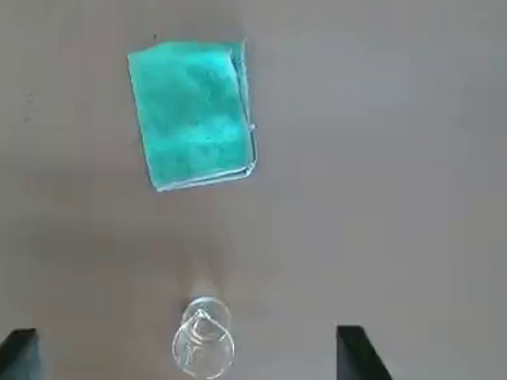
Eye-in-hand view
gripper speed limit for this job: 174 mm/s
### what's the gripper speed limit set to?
174 mm/s

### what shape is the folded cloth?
roughly rectangular

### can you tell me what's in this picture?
a folded teal cloth and a clear glass-like object are on a plain greyish-brown surface, with two dark gripper tips at the bottom edge.

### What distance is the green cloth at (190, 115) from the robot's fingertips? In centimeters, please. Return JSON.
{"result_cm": 37.7}

